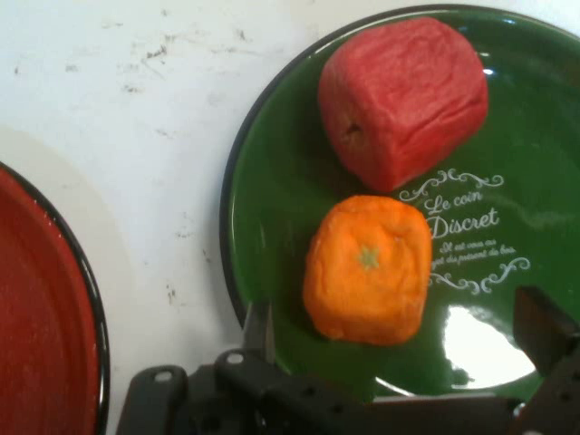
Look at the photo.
**Question:** If the goal is to get the red plate seen at (53, 331) farther from the photo's vertical midline, should I tap its left or right side?
**Answer:** right

**Question:** Starting at the middle of the photo, does the path to the green plate seen at (514, 176) head away from or towards the right border?
**Answer:** towards

